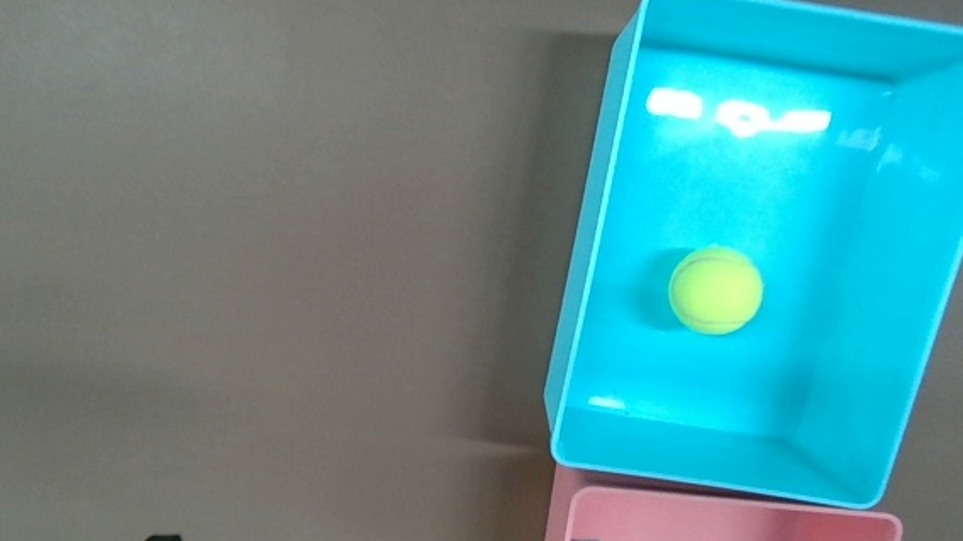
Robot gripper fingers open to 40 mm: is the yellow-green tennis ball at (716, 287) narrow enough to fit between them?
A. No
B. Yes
A
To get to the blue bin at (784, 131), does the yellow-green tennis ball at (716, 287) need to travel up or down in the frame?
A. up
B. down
A
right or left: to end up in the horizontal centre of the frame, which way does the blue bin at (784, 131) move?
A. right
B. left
B
